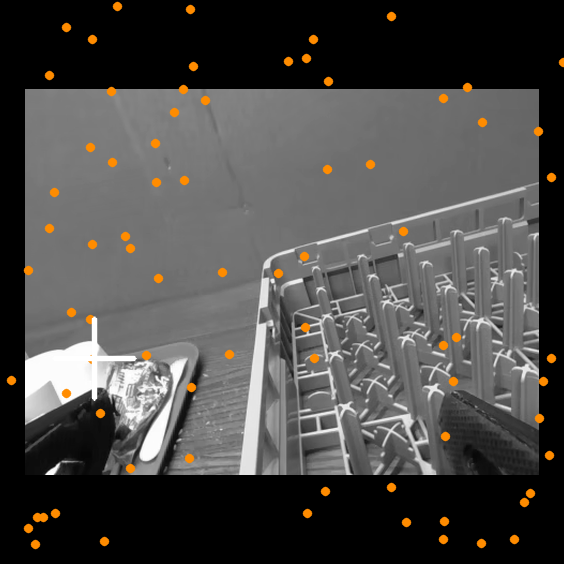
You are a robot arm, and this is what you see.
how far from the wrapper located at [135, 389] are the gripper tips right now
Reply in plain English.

340 millimeters, roughly.

